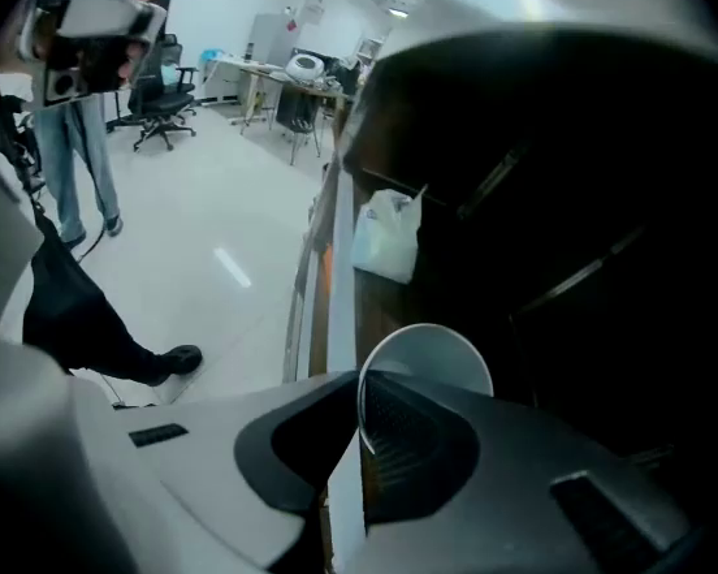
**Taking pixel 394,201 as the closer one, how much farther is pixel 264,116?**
Around 1591 millimetres

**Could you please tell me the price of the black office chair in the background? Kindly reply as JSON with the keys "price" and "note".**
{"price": null, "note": "The price of the chair can't be told from the photo."}

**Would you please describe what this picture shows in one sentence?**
A gripper is at a white, round-rimmed object near a pale crumpled packet on a dark surface, with people's legs, desks and a black office chair visible in a bright room to the left.

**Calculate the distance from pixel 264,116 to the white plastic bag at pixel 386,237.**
Around 2991 millimetres

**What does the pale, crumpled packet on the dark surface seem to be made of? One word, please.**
Plastic

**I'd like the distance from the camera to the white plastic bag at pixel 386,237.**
Around 237 millimetres

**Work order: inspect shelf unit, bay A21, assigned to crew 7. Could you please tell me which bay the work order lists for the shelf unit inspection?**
The work order lists bay A21.

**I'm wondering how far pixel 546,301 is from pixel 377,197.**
Around 370 millimetres

